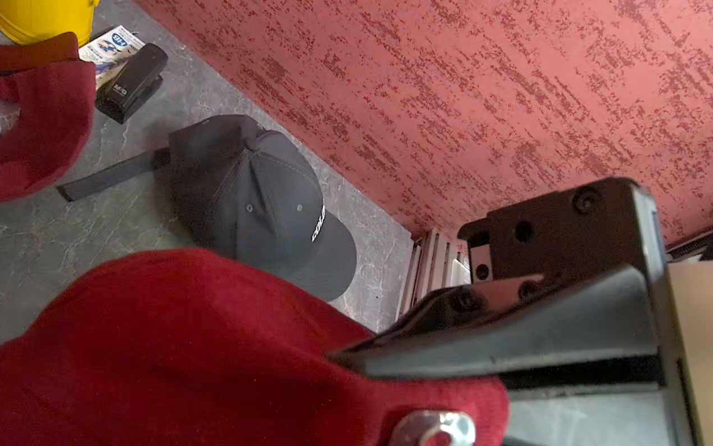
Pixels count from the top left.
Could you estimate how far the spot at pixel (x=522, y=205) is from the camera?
13.8 cm.
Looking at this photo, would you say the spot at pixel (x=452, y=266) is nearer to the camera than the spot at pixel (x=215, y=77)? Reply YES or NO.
NO.
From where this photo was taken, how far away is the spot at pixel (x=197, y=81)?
56.2 cm.
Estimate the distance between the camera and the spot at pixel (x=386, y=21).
55.8 cm.
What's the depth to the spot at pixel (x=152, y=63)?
46.9 cm.
